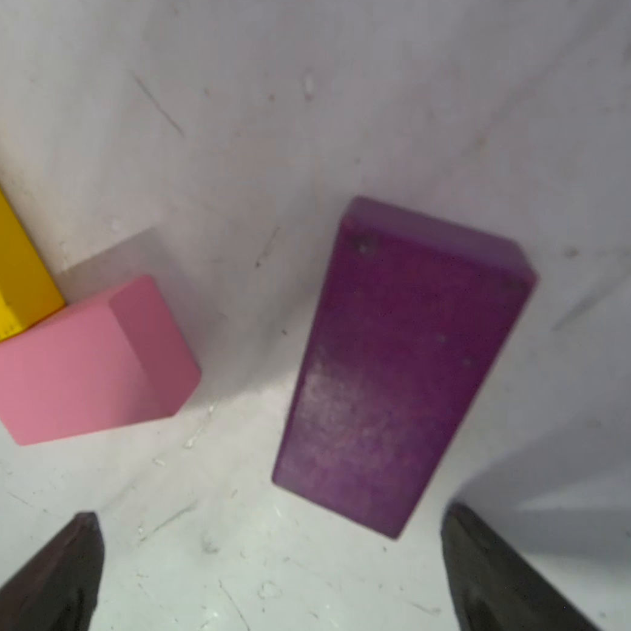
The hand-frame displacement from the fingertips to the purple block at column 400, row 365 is 0.02m right, 0.05m up and 0.00m back.
